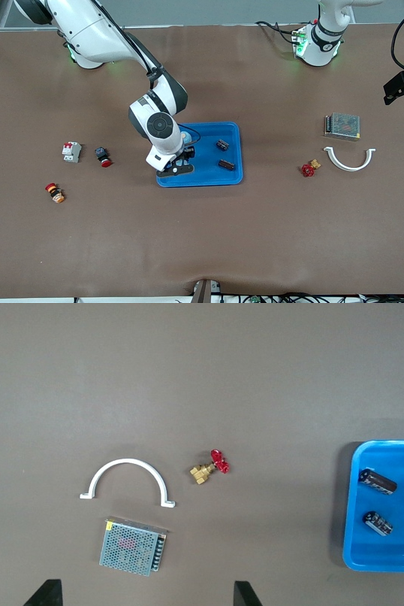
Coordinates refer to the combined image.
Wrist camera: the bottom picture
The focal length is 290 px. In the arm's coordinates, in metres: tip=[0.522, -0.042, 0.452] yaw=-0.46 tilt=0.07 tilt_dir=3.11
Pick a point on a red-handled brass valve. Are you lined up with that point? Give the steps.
Red-handled brass valve: at (210, 468)
Going straight down, the gripper lands at: (175, 490)
Error right in the image ≈ 0.071 m
Error up in the image ≈ 0.048 m
Image right, in the arm's axes = (cos(yaw), sin(yaw)) = (cos(-0.46), sin(-0.46)) = (0.896, -0.444)
Image up, in the arm's axes = (-sin(yaw), cos(yaw)) = (0.444, 0.896)
Move = error right × image right + error up × image up = 0.071 × (0.896, -0.444) + 0.048 × (0.444, 0.896) = (0.085, 0.011) m
Target = tip + move = (0.522, -0.042) + (0.085, 0.011) = (0.607, -0.031) m
Length of the move = √(0.085² + 0.011²) = 0.086 m
Lined up (within 0.02 m)? 0.086 ≥ 0.02, so no
